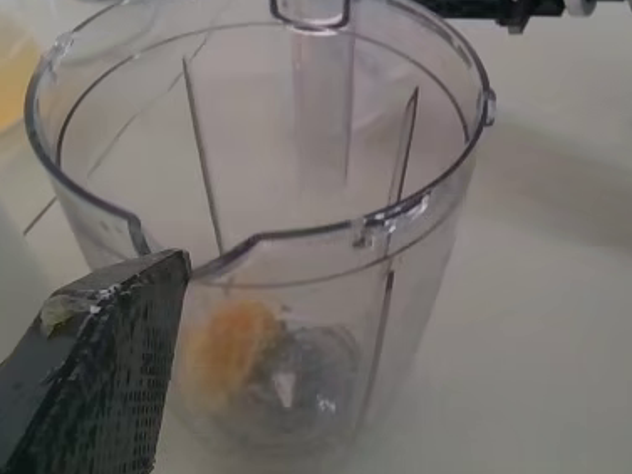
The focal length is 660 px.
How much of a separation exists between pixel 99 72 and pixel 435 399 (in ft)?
0.683

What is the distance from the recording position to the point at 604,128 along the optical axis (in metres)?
0.458

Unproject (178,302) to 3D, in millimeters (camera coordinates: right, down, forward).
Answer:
(-20, 9, 97)

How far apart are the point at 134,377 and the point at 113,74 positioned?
0.158m

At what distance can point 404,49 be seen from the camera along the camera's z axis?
0.223 meters

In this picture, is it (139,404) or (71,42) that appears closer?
(139,404)

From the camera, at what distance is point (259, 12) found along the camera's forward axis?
23.7cm

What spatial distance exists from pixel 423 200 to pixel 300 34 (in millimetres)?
119

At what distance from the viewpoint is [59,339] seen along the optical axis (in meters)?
0.068

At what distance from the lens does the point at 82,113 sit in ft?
0.665

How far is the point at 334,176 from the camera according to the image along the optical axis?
0.929 ft

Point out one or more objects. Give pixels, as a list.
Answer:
- orange segment [230,345]

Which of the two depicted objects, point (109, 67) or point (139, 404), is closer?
point (139, 404)

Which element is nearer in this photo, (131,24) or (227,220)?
(131,24)

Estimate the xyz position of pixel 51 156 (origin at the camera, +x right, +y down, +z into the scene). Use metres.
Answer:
(-0.066, -0.020, 0.168)

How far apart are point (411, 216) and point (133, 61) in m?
0.120

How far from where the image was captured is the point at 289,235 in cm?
14.2

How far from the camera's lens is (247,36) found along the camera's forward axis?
24.2 cm
